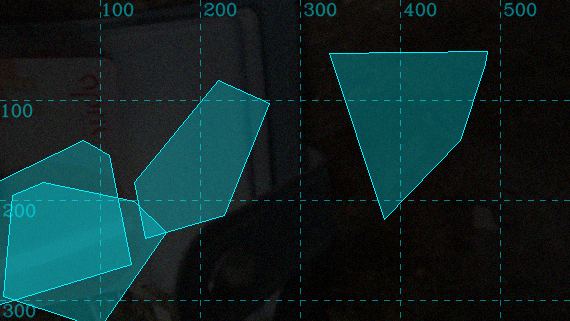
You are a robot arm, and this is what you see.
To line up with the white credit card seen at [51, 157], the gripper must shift left.
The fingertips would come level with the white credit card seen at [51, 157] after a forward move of 2 cm.
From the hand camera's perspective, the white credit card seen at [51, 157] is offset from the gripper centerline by 4 cm up.
